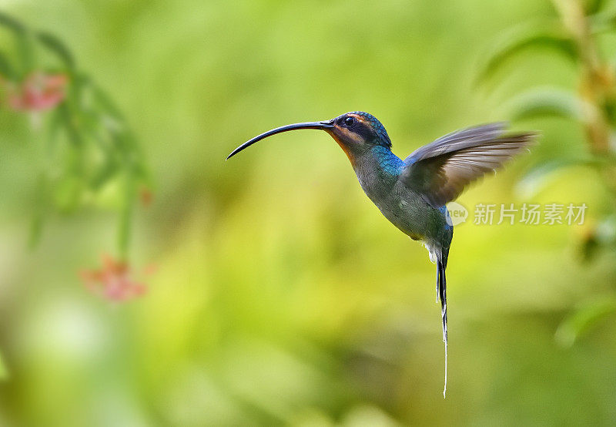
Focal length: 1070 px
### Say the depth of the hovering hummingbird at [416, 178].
around 36.3cm

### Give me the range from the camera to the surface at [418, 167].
around 36.0cm

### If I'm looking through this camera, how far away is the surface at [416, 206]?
around 36.4cm

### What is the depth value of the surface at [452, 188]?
around 35.6cm

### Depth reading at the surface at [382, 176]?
around 35.3cm

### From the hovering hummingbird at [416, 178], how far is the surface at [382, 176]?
around 1.6cm

